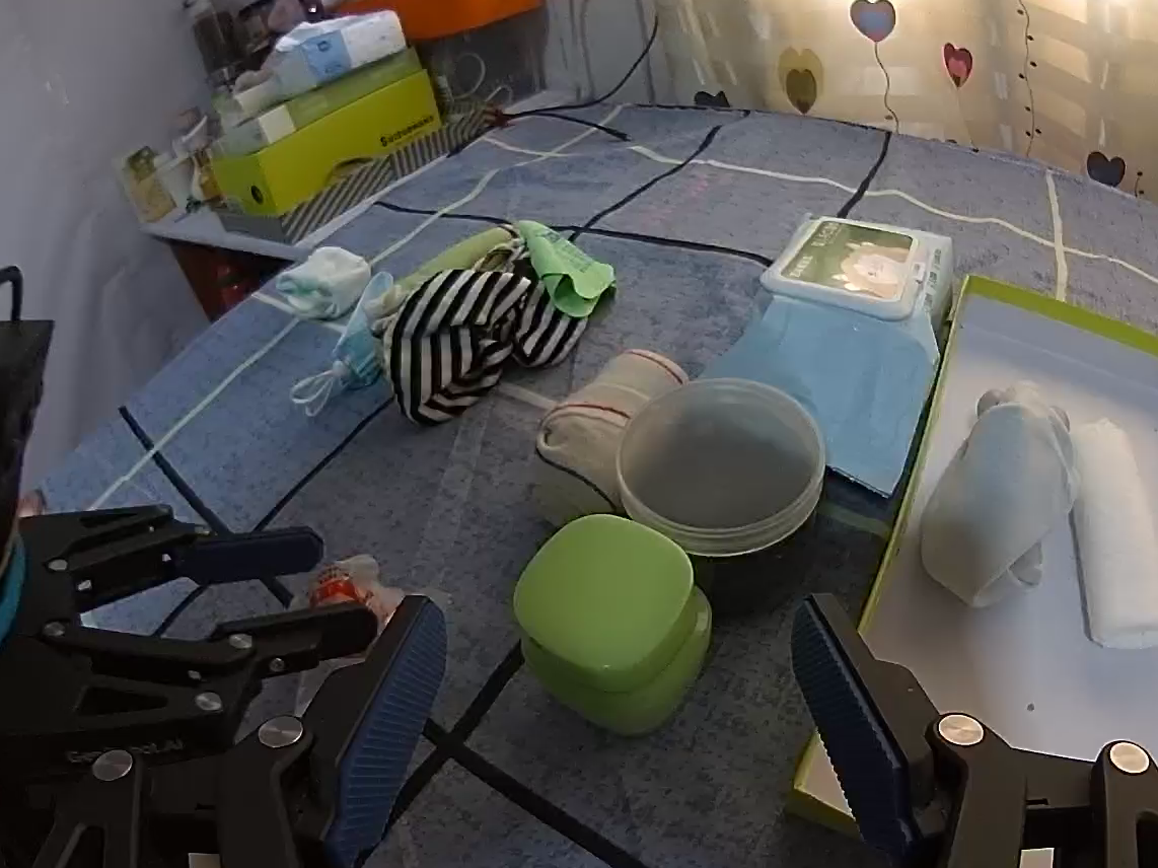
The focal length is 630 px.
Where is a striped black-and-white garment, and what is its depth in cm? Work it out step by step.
Location: (461, 327)
Edge pixels: (442, 271), (500, 377)
Apparent size = √((500 - 442)² + (377 - 271)²) = 121 px
Real size ≈ 6.4 cm
Distance = focal length × real size / apparent size = 630 × 6.4 / 121 = 33.3 cm
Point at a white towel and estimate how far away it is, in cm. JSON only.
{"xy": [1132, 605], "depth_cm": 16.3}
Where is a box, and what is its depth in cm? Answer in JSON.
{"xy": [270, 181], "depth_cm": 56.6}
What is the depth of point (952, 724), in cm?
7.2
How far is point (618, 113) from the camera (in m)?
0.656
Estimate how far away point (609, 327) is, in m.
0.358
